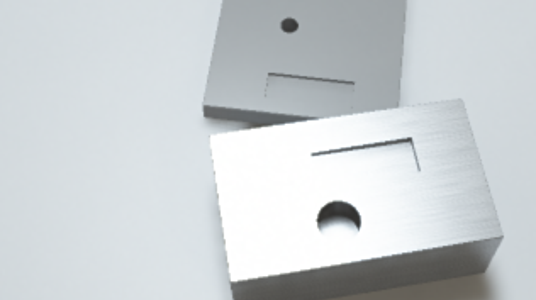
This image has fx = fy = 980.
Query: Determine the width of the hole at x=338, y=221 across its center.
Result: approximately 1 in
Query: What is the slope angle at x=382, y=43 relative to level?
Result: approximately 0°
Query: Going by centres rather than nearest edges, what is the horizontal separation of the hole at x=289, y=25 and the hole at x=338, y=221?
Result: approximately 6 in
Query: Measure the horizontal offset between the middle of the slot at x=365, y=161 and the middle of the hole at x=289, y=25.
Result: approximately 5 in
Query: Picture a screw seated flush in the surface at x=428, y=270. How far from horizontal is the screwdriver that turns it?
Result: approximately 0°
